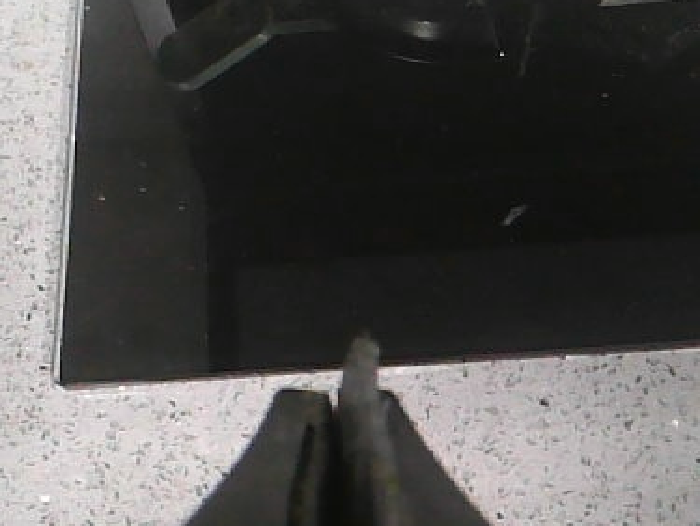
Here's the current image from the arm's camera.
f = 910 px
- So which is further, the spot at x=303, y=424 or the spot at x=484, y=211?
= spot at x=484, y=211
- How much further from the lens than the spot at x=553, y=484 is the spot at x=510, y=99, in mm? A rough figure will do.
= 46
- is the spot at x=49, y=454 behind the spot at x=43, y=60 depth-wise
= nope
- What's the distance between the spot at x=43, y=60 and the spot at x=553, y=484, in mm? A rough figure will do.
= 231
